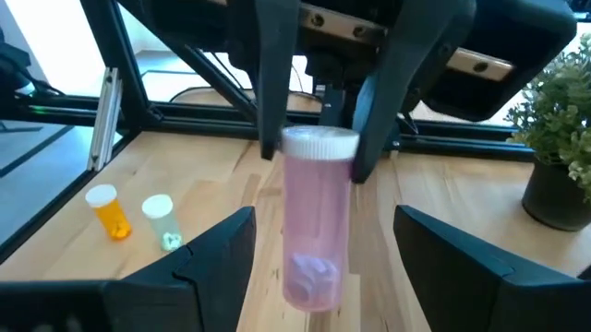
**The light pink medicine bottle at pixel (319,148): offset from the fingertips, in the hand frame?**
left: 0.5 centimeters, up: 2.7 centimeters, back: 0.1 centimeters

**What is the separation between the fingertips and the orange bottle at pixel (102,195)?**
28.3 centimeters

